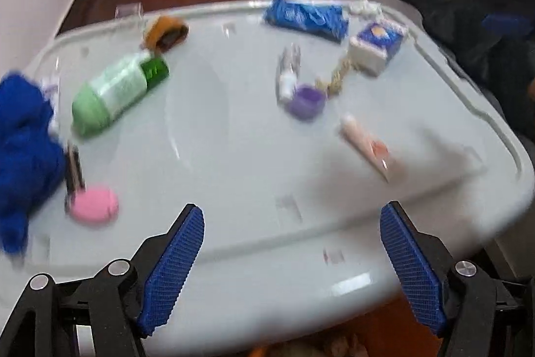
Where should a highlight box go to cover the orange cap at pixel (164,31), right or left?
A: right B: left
B

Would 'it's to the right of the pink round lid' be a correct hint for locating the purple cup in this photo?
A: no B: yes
B

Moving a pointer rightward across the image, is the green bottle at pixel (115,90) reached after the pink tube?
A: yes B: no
B

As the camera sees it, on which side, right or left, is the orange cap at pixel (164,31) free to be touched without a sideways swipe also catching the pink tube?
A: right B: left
B

